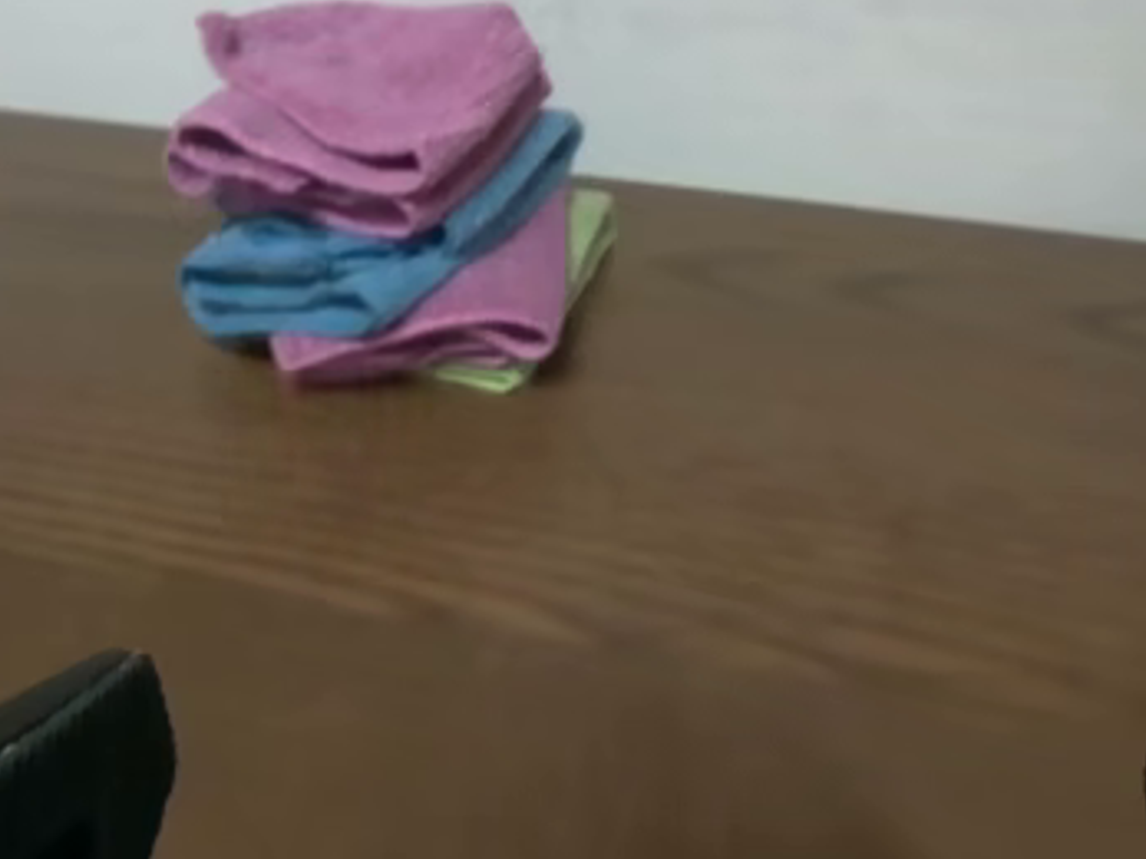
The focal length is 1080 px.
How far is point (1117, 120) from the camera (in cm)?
60.4
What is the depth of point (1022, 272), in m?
0.57
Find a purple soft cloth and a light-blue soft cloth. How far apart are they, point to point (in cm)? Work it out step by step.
Purple soft cloth: pixel (487, 325), depth ≈ 41.4 cm
Light-blue soft cloth: pixel (288, 275), depth ≈ 40.6 cm
Gap across the image ≈ 7.6 cm
Depth gap = 41.4 - 40.6 = 0.8 cm
Distance = √(gap across the image² + depth gap²) = √(7.6² + 0.8²) = 7.6 cm
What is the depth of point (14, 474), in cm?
37.3
